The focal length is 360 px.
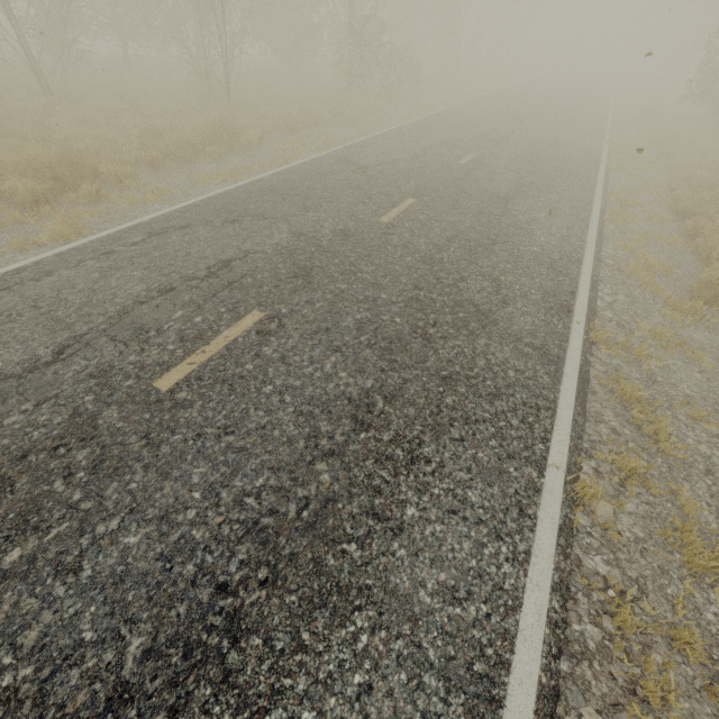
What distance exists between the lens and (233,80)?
59.0ft

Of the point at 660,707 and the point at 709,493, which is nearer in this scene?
the point at 660,707

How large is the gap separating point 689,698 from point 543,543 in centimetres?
114

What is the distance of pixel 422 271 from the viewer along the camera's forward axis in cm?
555

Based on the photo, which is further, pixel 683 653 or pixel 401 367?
pixel 401 367

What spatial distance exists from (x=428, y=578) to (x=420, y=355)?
229 centimetres

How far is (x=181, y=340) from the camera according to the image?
401cm

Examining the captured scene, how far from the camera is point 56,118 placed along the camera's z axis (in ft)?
31.8

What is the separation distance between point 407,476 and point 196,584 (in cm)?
171

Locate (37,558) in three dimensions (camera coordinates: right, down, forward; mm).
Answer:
(-2139, 1325, 2389)

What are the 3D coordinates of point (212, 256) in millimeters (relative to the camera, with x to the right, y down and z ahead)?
(-2217, -1555, 5438)

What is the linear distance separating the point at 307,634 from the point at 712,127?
2711 centimetres

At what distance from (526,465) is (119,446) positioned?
3.56m

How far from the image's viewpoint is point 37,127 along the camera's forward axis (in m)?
9.30

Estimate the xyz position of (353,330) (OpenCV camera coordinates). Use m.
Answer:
(-0.08, -0.35, 4.38)

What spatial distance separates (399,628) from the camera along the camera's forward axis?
2314mm

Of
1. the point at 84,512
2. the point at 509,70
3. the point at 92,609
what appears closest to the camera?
the point at 92,609

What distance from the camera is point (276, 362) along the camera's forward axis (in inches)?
153

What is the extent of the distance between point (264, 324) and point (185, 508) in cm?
225

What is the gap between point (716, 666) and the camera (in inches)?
95.6

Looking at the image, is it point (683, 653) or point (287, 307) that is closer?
point (683, 653)

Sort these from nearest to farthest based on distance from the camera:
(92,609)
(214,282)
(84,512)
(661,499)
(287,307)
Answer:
(92,609)
(84,512)
(661,499)
(287,307)
(214,282)

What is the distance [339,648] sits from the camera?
2.21 metres
